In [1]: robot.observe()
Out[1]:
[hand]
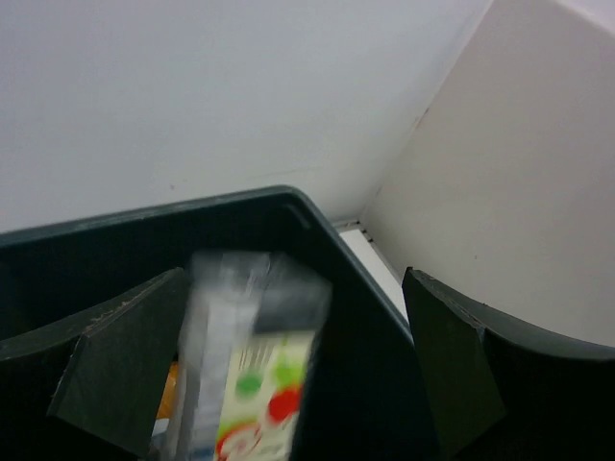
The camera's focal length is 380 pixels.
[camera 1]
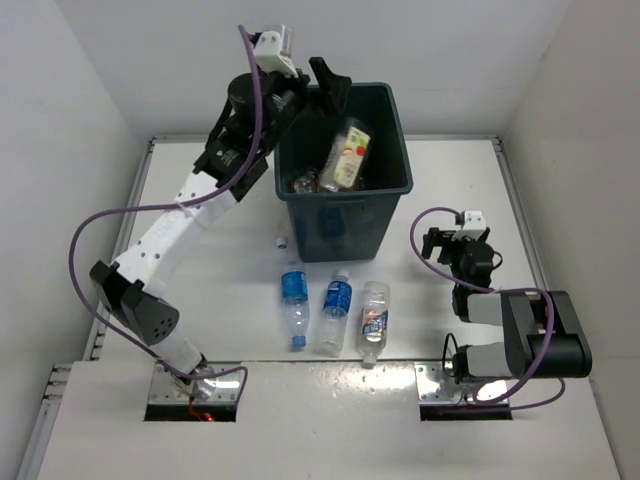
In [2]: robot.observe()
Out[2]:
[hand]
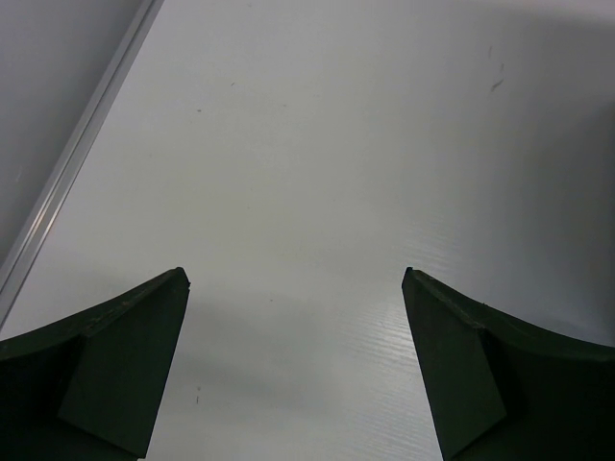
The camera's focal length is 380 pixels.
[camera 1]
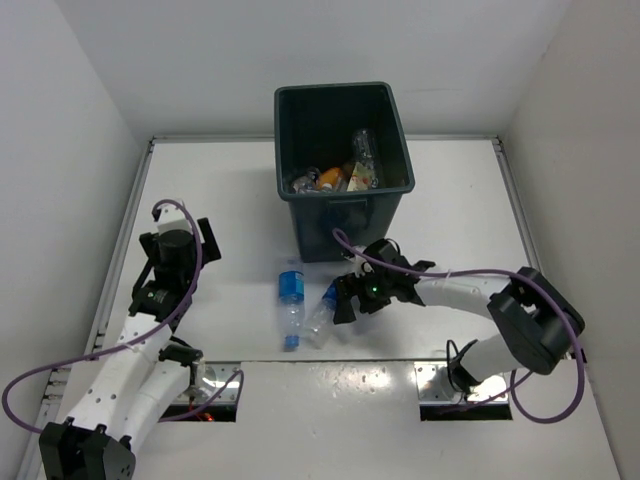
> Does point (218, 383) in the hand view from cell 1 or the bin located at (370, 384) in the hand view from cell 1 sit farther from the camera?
bin located at (370, 384) in the hand view from cell 1
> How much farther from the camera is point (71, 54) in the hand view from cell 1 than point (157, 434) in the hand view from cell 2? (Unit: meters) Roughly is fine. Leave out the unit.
0.11
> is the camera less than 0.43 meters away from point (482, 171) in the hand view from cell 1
no
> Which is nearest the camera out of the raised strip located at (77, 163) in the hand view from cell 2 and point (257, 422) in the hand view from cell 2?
point (257, 422) in the hand view from cell 2
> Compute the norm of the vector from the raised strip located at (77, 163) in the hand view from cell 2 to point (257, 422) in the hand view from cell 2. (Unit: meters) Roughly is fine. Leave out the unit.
0.28
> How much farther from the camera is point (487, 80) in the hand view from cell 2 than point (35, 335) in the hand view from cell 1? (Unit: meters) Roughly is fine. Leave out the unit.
0.27
